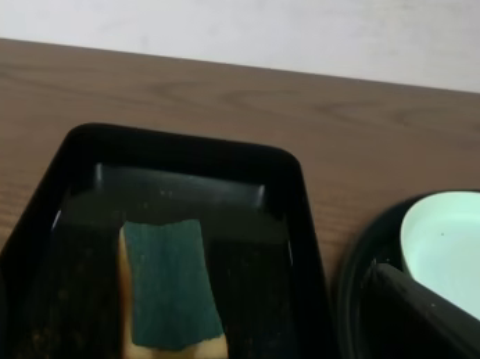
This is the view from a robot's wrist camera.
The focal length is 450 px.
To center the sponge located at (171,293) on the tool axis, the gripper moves 0.7 centimeters to the left and 12.1 centimeters down.
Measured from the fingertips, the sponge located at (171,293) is 16.6 centimeters away.
